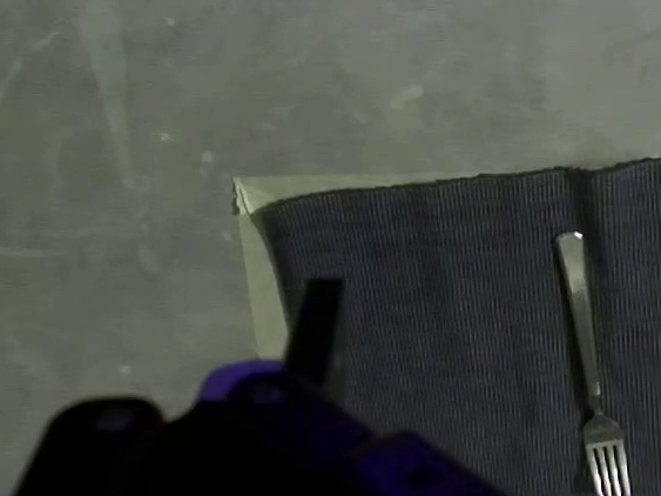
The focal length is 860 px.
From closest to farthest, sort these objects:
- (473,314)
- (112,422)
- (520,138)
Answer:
(112,422)
(520,138)
(473,314)

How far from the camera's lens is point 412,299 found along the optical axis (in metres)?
0.55

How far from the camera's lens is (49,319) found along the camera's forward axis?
61.6 centimetres

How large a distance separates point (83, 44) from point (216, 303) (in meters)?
0.18

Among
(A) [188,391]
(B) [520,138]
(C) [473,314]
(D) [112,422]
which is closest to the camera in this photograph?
(D) [112,422]

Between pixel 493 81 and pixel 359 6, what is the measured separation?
0.290 ft

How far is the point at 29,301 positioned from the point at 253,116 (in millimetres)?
210

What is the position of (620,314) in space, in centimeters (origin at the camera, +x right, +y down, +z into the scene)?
(18.1, 4.2, 52.4)

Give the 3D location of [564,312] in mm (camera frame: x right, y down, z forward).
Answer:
(148, 41, 533)

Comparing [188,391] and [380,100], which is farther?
[188,391]

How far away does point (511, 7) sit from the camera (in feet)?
1.55

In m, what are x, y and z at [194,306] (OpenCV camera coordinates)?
(-0.089, 0.038, 0.590)

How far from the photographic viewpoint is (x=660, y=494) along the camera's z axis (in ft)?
1.85

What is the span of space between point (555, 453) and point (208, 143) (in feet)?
1.00

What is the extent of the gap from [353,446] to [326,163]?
43.7 cm

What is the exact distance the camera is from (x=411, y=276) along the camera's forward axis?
54.6 centimetres

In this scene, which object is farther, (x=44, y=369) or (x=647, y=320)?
(x=44, y=369)

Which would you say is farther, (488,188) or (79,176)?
(79,176)

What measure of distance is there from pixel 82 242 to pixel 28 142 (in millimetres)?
72

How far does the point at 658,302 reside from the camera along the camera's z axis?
516mm

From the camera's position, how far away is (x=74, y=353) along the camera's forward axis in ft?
2.04

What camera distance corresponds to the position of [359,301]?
1.844 ft

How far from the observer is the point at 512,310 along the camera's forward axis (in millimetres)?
541
